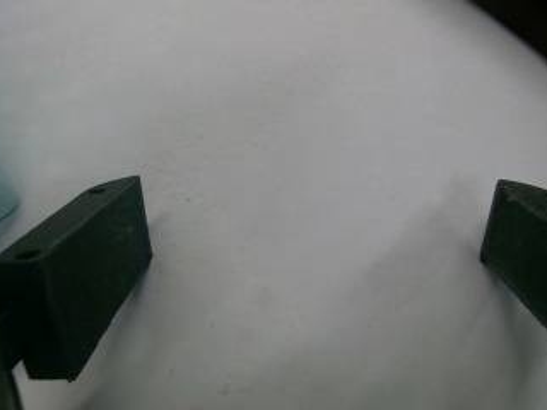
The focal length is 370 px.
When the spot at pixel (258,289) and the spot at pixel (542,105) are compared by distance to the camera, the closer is the spot at pixel (258,289).
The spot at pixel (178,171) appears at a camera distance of 11.0 cm.
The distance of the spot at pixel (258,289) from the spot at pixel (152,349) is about 2.9 cm.
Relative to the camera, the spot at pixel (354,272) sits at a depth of 9.6 cm.
